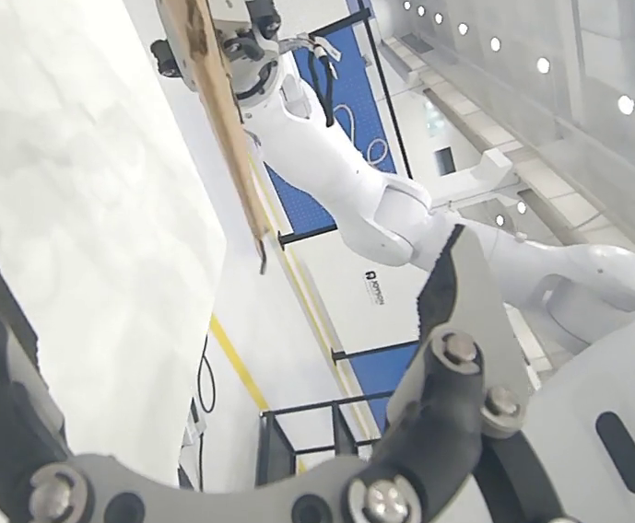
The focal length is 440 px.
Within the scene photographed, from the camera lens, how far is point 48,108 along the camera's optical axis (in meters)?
0.363

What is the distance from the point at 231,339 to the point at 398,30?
621.4cm

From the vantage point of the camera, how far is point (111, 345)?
397 mm

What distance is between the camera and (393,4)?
6.473 meters

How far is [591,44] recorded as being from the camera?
4.863 m

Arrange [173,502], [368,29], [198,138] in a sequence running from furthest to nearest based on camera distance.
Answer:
[368,29] > [198,138] > [173,502]

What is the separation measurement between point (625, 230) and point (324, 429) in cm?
429.6

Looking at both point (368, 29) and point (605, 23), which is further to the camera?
point (605, 23)

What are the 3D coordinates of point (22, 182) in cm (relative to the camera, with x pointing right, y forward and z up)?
(-23.8, 31.5, 6.1)

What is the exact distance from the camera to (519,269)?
57.3 cm

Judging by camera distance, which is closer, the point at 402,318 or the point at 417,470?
the point at 417,470

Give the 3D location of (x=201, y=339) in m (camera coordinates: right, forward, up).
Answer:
(-0.160, 0.612, -0.109)

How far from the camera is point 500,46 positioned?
611.9 centimetres

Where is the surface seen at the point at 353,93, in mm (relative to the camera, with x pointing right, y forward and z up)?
(241, 2841, 1080)

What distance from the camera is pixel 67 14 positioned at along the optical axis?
0.423 meters

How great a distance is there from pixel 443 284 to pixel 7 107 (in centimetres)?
36.8

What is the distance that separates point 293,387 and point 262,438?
2.243ft

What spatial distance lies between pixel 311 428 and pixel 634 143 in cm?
449.7

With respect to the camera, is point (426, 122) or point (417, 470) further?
point (426, 122)

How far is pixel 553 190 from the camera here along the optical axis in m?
5.838

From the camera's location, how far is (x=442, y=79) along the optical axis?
6612 mm

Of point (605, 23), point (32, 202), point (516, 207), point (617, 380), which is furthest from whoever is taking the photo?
point (516, 207)

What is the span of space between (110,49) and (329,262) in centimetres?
313.6
